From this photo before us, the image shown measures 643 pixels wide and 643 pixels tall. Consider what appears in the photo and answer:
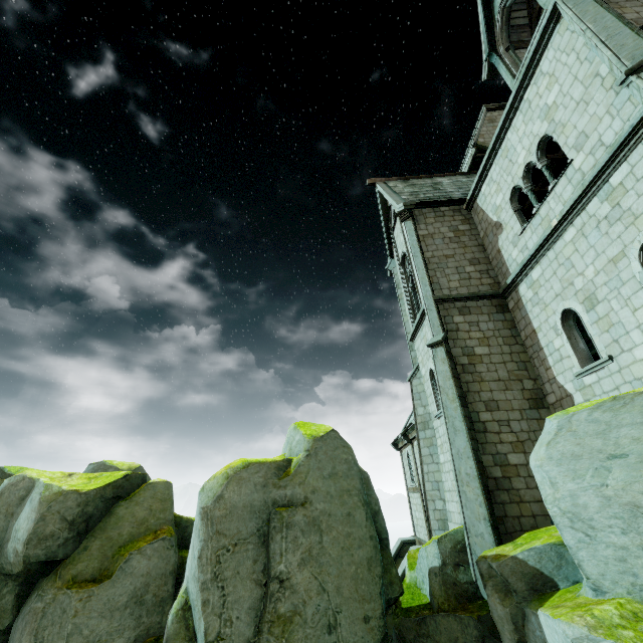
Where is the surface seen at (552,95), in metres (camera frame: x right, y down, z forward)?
(7.21, -7.05, 10.05)

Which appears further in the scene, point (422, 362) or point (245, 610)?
point (422, 362)

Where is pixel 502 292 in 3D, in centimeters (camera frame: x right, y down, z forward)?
(751, -119, 1332)

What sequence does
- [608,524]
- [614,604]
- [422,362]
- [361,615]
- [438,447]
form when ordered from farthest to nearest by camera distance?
[422,362]
[438,447]
[361,615]
[608,524]
[614,604]

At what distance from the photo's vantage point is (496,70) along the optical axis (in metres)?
13.6

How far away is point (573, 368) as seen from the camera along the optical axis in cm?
1008

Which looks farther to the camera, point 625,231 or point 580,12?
point 580,12

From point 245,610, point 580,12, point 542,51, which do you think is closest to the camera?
point 245,610

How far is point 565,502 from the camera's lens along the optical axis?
570 cm

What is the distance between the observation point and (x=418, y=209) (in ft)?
53.4

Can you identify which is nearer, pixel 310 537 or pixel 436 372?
pixel 310 537

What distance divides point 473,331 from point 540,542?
7491mm

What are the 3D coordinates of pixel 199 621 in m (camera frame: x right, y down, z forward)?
(-2.31, 5.68, 6.09)

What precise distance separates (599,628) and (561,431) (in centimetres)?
302

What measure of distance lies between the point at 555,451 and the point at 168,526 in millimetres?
9964

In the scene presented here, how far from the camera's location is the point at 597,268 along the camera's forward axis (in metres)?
8.91

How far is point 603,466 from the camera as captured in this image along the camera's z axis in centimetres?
553

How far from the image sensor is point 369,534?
767 centimetres

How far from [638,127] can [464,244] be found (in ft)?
25.4

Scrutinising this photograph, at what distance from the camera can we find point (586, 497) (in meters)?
5.45

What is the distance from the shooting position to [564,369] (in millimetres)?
10453

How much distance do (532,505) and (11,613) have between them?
1378cm

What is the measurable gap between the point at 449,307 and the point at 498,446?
5.48 m
